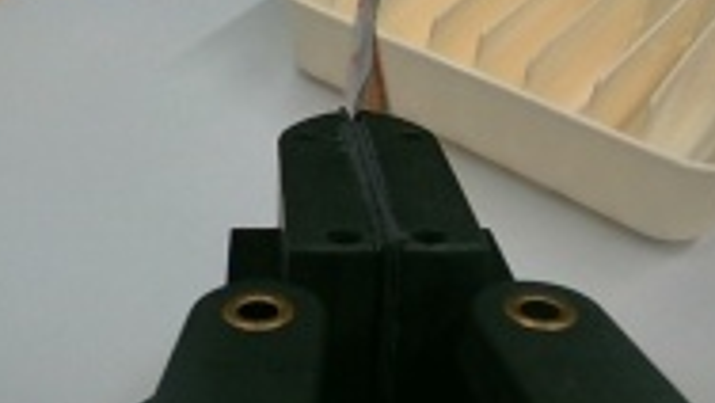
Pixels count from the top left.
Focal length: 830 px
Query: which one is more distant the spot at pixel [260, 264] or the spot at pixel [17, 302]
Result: The spot at pixel [17, 302].
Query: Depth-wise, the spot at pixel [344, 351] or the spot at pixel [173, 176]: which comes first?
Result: The spot at pixel [344, 351].
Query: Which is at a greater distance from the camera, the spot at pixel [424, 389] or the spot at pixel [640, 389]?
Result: The spot at pixel [424, 389].
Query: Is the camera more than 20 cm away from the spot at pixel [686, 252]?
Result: Yes.
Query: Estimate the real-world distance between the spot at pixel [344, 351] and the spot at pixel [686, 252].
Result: Approx. 28.9 cm.
